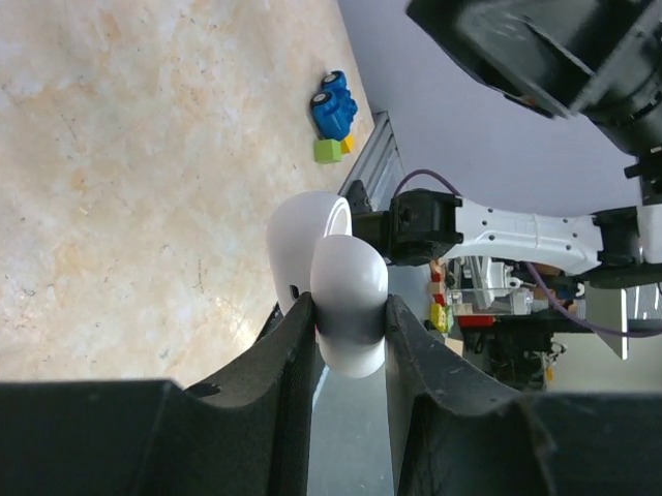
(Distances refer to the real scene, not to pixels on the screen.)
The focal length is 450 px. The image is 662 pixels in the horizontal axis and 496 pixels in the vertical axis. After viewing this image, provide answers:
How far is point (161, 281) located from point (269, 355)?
26.6cm

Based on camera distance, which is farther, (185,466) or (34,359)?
(34,359)

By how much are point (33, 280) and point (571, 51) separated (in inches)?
12.23

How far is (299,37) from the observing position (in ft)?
1.784

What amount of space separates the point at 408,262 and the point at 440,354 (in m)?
0.452

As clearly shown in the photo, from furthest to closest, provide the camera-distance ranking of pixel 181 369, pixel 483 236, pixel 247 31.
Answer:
1. pixel 483 236
2. pixel 247 31
3. pixel 181 369

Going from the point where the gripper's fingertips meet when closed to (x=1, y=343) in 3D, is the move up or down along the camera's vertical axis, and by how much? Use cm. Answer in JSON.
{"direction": "down", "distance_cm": 3.0}

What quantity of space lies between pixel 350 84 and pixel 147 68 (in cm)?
39.4

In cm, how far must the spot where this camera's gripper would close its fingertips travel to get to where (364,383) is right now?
51.9

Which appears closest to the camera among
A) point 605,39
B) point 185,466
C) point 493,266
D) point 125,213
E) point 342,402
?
point 185,466

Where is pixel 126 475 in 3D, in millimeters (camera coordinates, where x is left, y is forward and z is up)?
(14, 31, -16)

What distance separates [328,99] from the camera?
550mm

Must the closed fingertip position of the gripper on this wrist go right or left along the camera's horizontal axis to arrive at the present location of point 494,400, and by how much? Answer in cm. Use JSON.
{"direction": "right", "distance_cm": 1.8}

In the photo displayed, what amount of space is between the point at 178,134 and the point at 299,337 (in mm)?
297

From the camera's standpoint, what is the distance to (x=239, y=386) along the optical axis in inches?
2.99

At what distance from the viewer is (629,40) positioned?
0.709 ft

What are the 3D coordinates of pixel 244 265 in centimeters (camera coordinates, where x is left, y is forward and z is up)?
(8.0, 42.3, -1.6)

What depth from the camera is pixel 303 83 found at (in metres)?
0.544

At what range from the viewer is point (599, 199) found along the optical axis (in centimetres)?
80.8

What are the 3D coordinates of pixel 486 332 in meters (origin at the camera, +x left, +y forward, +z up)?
(-1.976, 5.572, -1.069)

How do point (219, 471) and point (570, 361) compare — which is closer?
point (219, 471)

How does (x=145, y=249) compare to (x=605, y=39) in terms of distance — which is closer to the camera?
(x=605, y=39)

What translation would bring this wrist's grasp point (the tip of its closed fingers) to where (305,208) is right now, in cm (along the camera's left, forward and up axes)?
(1.5, -0.8, 3.2)

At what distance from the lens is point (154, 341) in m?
0.325

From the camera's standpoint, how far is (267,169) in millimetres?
465

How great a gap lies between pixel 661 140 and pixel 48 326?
1.336 feet

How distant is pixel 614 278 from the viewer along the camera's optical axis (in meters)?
0.537
